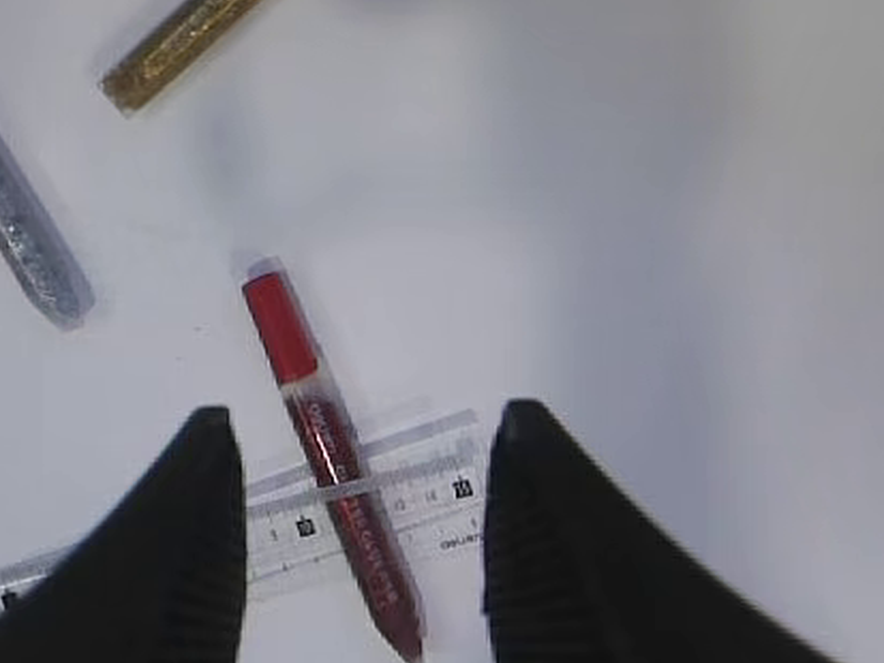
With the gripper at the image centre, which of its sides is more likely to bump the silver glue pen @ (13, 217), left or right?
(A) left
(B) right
A
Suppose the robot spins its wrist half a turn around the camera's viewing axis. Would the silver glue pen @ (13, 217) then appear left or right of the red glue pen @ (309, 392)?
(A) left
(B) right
B
